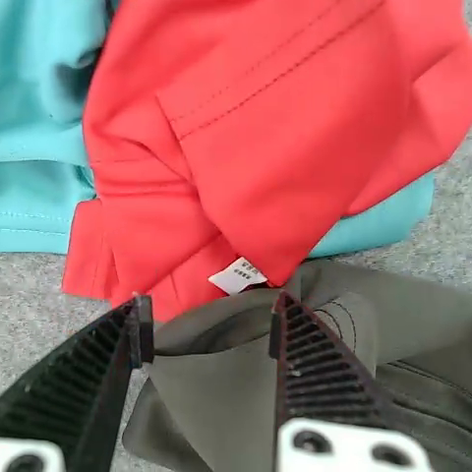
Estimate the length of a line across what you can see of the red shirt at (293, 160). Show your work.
True size ≈ 12.9 cm
Opposite edges: (90, 160), (445, 160)
Apparent size = 445 - 90 = 355 px
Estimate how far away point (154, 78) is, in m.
0.144
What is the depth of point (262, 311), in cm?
15.9
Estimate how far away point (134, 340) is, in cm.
11.8
